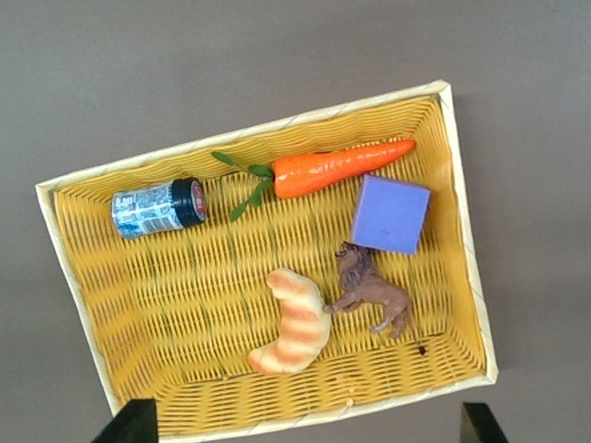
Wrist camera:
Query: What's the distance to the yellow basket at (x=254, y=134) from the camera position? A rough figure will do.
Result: 0.47 m.
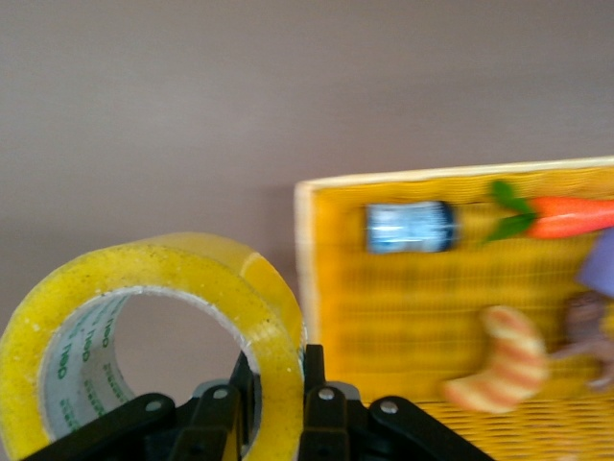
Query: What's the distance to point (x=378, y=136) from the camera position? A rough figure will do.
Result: 0.37 m.
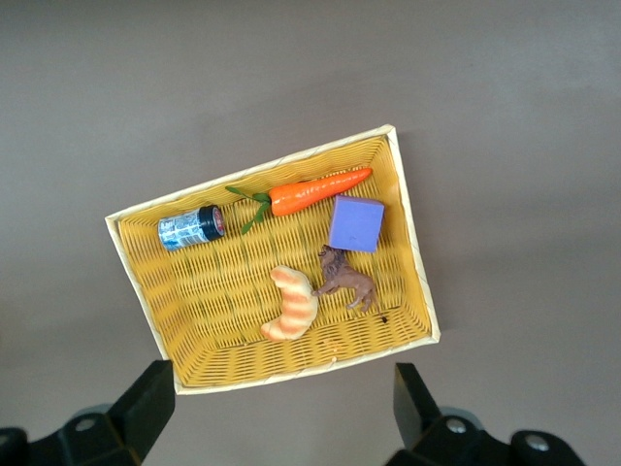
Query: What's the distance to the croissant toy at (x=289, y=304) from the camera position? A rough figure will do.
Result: 0.53 m.
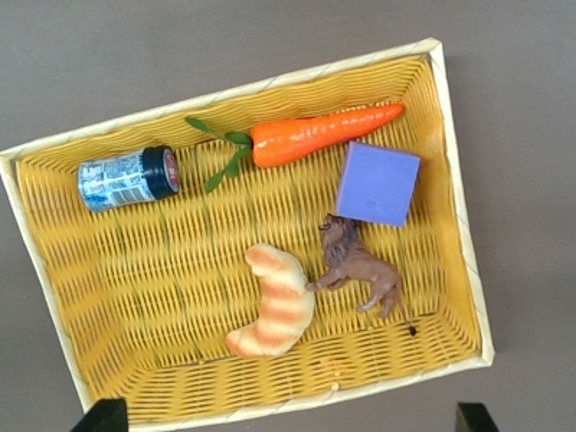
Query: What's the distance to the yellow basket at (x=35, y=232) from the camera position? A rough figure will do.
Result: 0.52 m.
